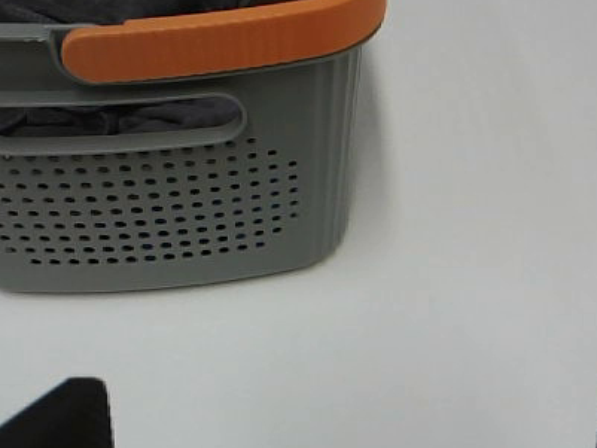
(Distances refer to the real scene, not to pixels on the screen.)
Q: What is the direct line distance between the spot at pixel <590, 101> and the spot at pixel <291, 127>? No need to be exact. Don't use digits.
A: Three hundred eighteen millimetres
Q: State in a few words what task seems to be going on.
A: Handling a basket of dark fabric
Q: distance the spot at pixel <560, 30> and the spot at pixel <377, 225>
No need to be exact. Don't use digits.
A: Two hundred ninety millimetres
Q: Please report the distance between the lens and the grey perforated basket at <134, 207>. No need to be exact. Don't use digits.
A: Three hundred ninety-three millimetres
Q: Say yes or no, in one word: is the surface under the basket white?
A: Yes
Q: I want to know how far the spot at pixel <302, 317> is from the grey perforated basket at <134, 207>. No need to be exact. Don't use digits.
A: One hundred seventeen millimetres
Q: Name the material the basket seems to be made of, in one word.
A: Plastic
